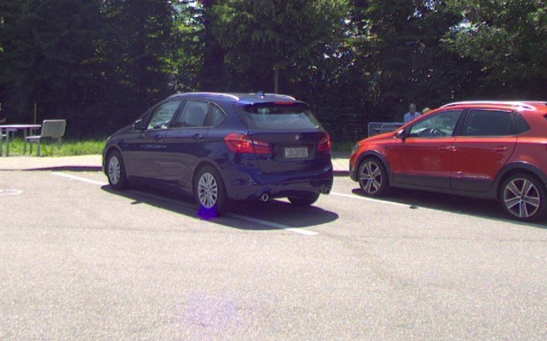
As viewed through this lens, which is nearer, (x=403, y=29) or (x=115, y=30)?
(x=403, y=29)

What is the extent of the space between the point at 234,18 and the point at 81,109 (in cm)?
1262

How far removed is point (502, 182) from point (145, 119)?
5.03 meters

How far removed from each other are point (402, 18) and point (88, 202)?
18850 mm

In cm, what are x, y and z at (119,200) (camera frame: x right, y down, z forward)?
(-222, 41, 943)

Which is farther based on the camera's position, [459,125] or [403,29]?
[403,29]

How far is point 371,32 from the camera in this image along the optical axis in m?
26.4

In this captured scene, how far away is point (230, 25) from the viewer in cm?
1790

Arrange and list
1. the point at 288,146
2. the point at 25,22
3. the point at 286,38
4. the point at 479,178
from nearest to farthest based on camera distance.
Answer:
1. the point at 288,146
2. the point at 479,178
3. the point at 286,38
4. the point at 25,22

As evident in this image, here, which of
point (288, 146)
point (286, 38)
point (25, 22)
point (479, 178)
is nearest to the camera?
point (288, 146)

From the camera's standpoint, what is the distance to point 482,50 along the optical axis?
64.8ft

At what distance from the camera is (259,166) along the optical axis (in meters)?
8.15

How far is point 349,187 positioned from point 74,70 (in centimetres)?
1850

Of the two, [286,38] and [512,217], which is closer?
[512,217]

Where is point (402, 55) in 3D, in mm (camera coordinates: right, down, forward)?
(4783, -4191, 25098)

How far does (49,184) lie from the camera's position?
10.9 meters

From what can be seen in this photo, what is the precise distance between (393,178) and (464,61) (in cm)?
1584

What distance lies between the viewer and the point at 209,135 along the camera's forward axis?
857 centimetres

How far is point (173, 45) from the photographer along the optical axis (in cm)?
2649

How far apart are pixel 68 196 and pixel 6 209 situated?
4.18 ft

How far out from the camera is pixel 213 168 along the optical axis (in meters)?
8.55

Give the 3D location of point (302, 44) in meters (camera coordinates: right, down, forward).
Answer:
(0.76, -3.33, 17.98)

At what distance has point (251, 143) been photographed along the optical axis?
817 centimetres
